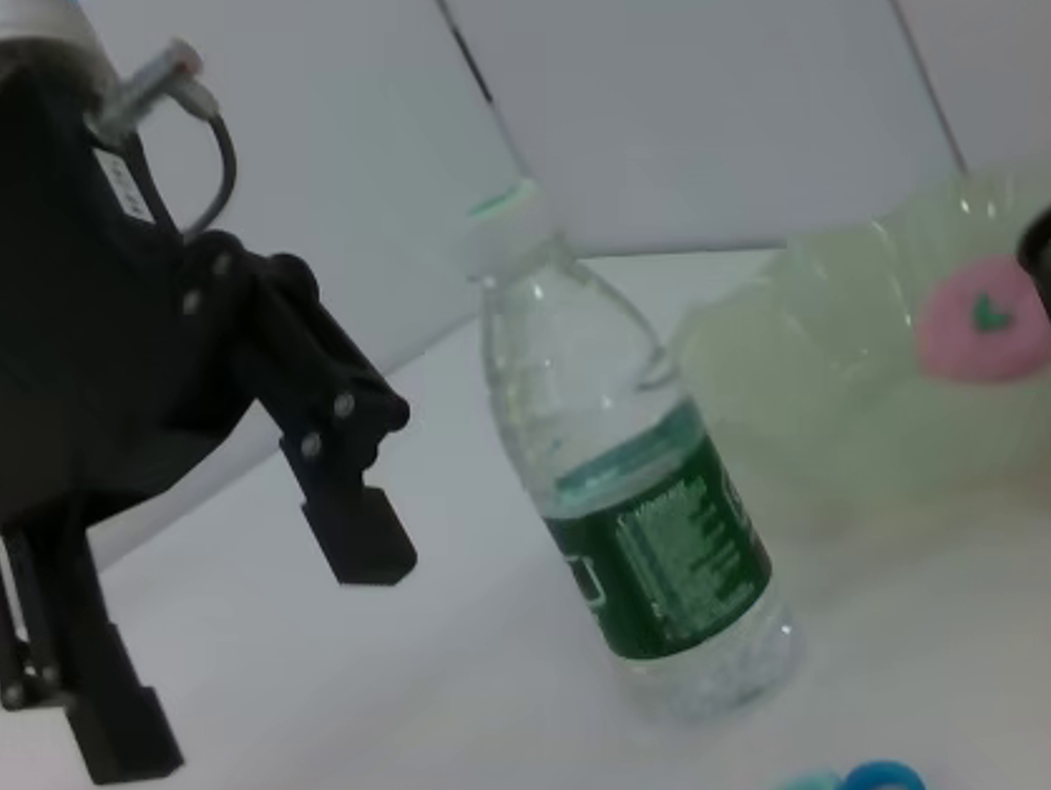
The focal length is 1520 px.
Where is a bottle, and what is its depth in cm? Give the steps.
Location: (627, 499)
Edge pixels: (482, 204), (744, 700)
Size in the image = √((744 − 482)² + (700 − 204)²) = 561 px
Physical size ≈ 17.4 cm
Distance = focal length × physical size ÷ size in the image = 1520 × 17.4 ÷ 561 = 47.1 cm
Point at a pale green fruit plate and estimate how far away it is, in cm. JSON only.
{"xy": [828, 373], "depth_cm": 65.4}
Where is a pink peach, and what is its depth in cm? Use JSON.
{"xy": [984, 315], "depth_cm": 56.7}
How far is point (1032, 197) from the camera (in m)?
0.64
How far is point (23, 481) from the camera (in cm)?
35.9
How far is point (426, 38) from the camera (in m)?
1.04
